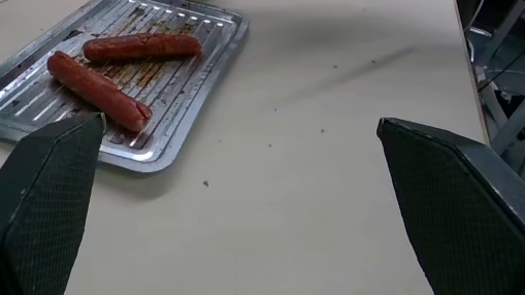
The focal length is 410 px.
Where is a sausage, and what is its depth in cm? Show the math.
Position in the image: (92, 87)
Edge pixels: (90, 102), (106, 77)
Apparent size = √((106 − 90)² + (102 − 77)²) = 30 px
Actual size ≈ 1.8 cm
Distance from the camera = focal length × actual size ÷ apparent size = 410 × 1.8 ÷ 30 = 24.6 cm
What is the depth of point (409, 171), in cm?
8.8
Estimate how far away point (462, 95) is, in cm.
34.4
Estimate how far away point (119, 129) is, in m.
0.244
